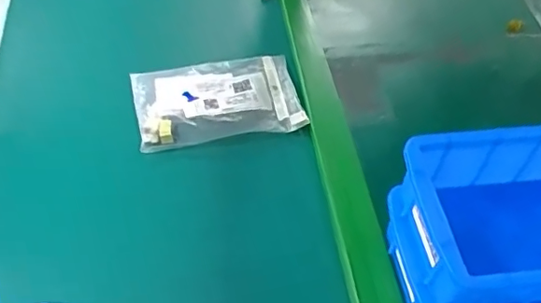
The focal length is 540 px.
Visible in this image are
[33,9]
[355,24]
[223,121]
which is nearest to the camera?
[223,121]

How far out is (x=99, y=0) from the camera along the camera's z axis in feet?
1.937

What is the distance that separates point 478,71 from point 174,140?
11.71 inches

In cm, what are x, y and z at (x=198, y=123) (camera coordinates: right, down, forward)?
(-6.1, -2.4, 46.0)

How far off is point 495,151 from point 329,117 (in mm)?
160

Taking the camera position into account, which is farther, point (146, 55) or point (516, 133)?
point (146, 55)

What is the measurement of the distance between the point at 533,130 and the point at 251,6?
37.4 centimetres

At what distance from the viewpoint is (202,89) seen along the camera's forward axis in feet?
1.575

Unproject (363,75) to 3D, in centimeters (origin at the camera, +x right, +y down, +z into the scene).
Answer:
(8.5, -6.9, 50.3)

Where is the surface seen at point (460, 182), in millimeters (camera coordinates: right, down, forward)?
(123, 20, 356)

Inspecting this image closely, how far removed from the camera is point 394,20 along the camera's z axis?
0.522 metres

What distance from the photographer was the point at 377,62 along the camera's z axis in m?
0.501

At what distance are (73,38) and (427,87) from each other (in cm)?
40.8

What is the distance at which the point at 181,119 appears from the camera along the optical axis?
45.9cm

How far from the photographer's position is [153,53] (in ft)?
2.247

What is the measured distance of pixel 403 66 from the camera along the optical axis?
0.511 meters

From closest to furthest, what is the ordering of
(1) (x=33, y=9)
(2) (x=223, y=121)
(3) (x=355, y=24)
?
(2) (x=223, y=121), (3) (x=355, y=24), (1) (x=33, y=9)

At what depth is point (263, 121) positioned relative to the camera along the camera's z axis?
0.469 metres

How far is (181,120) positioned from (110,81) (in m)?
0.290

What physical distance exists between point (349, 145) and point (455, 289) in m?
0.191

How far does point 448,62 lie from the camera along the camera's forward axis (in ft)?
1.717

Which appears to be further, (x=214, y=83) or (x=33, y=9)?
(x=33, y=9)
